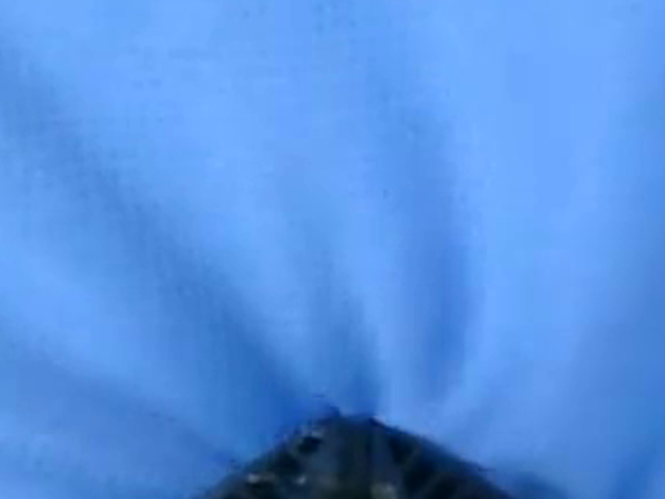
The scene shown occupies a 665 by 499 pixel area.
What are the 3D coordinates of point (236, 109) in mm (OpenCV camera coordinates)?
(-10, -15, 114)

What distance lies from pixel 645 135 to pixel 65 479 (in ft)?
0.251

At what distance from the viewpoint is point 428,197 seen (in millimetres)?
114

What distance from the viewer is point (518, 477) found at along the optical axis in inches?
4.71

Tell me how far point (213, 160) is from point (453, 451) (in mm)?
43

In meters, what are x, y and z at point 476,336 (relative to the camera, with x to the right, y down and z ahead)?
(0.016, 0.010, 0.116)

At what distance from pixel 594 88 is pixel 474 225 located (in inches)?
0.75

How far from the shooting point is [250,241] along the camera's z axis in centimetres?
11.7

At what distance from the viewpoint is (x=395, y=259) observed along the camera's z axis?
11.6 centimetres

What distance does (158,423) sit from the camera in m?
0.124

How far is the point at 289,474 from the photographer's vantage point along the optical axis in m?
0.116

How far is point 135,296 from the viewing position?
0.120 meters

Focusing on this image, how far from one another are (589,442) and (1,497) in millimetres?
68

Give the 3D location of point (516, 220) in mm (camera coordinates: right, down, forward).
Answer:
(20, -3, 113)

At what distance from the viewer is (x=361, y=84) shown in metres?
0.111

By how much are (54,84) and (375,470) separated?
53 millimetres

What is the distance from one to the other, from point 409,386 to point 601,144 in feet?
0.115

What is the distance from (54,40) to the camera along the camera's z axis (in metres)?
0.113
